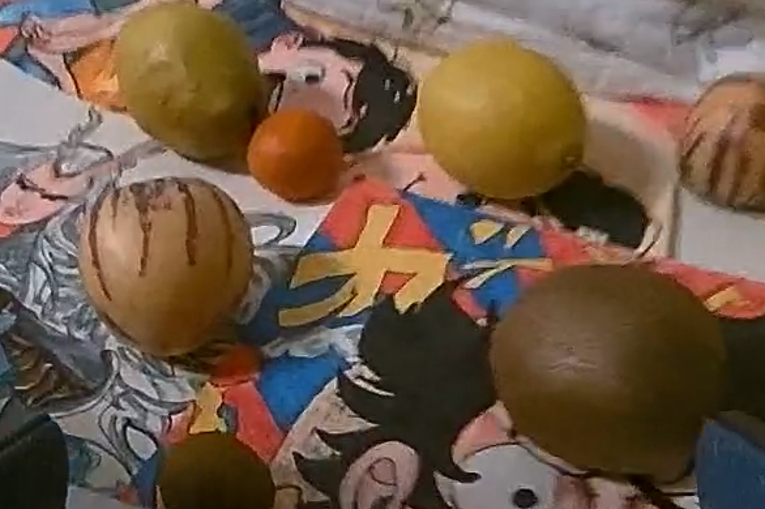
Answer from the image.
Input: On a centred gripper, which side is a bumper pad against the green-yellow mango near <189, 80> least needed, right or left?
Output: Right
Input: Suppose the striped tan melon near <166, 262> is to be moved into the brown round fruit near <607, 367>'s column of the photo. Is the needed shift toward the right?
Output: Yes
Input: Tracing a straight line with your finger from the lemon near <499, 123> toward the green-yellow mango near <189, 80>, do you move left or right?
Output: Left
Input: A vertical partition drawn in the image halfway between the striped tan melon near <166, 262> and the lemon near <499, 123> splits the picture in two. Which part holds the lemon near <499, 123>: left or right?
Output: Right
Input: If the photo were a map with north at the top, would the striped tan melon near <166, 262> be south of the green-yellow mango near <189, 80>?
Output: Yes
